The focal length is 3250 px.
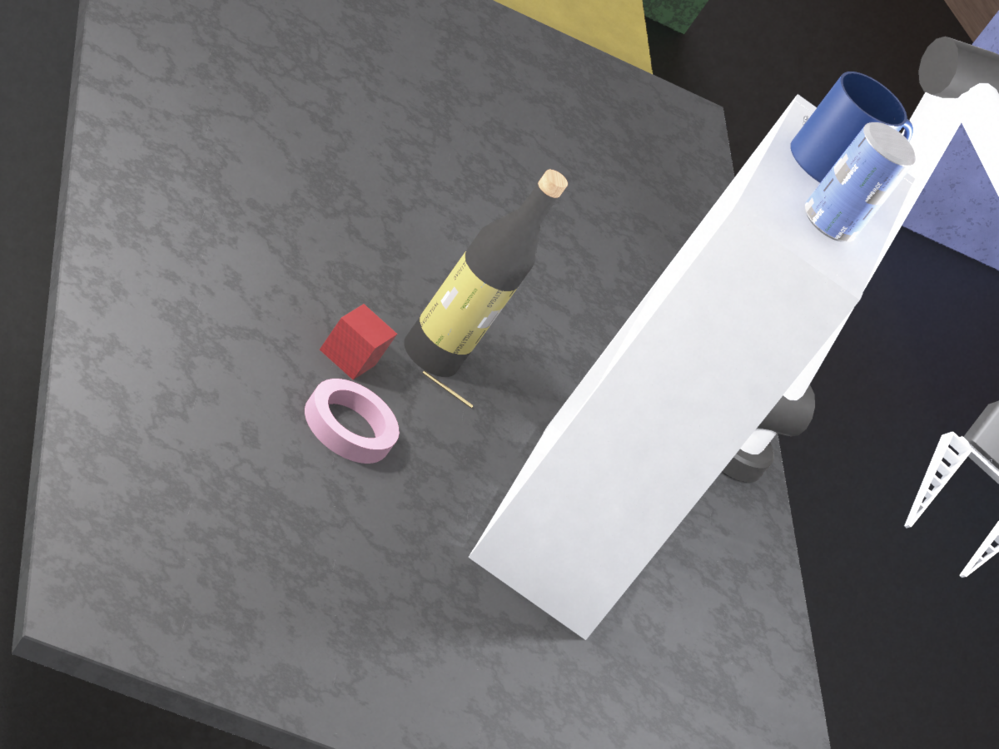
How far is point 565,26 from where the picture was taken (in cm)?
501.1

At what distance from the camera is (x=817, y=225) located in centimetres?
347.4

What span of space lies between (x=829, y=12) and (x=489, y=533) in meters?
3.420

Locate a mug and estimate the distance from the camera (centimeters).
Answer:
[845, 121], 351.9 centimeters

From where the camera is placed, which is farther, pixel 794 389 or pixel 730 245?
pixel 794 389

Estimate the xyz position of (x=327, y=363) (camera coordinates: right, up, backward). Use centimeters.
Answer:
(-20.3, 1.3, -383.9)

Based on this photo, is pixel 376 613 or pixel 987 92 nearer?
pixel 376 613

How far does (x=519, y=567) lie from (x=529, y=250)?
0.393 m

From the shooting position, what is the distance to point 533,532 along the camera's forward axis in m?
3.670

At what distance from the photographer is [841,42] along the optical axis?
6817 mm

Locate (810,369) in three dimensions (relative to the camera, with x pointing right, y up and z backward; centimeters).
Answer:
(38.8, 0.6, -405.4)

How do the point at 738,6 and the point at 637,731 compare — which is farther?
the point at 738,6

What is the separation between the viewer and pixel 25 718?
4132 millimetres

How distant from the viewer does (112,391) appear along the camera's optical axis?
3588 millimetres

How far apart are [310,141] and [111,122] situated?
30.8cm

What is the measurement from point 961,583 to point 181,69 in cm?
198.9

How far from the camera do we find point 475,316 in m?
3.882

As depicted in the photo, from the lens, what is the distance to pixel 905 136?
3595 mm
